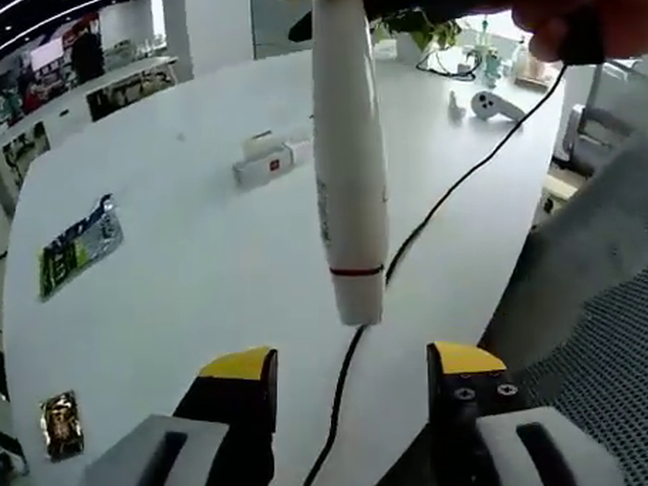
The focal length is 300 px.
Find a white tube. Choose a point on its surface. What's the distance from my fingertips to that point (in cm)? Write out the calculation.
Where the fingertips would meet: pixel (342, 327), depth: about 12.4 cm
White tube: pixel (348, 128), depth: about 10.1 cm
Ahead = object depth - fingertip depth = 10.1 - 12.4 = -2.3 cm
Right of the fingertips: about 0.3 cm
Down from the fingertips: about -7.9 cm
Distance = sqrt(ahead^2 + right^2 + down^2) = sqrt((-2.3)^2 + 0.3^2 + (-7.9)^2) = 8.2 cm
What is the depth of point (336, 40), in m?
0.088
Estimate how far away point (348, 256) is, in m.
0.120
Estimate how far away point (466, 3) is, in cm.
11.8
